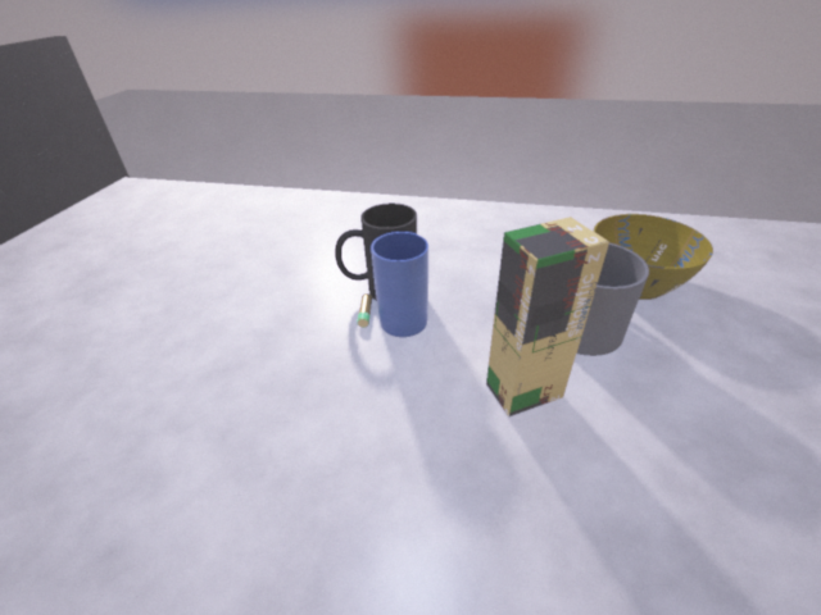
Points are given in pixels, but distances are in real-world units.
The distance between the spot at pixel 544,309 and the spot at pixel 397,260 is 162 millimetres.
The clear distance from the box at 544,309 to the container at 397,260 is 102 millimetres.
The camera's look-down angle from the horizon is 39°.
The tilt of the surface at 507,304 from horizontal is 90°.
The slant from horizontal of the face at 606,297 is 90°.
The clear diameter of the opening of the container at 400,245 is 56 millimetres.
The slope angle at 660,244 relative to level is 65°.
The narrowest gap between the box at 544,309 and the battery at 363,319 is 155 millimetres.
